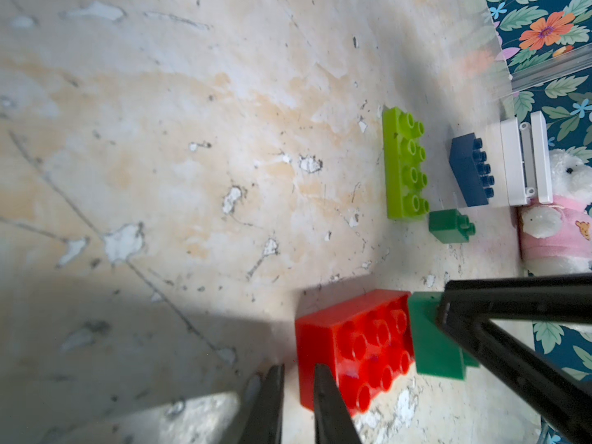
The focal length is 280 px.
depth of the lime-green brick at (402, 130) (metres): 0.17
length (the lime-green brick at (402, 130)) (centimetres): 6
